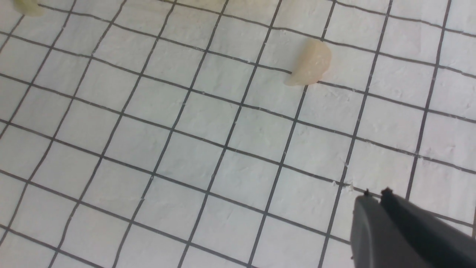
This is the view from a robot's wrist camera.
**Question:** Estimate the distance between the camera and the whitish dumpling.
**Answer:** 289 mm.

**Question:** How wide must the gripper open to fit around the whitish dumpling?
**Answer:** 26 mm.

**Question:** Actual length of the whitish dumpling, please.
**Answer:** 44 mm.

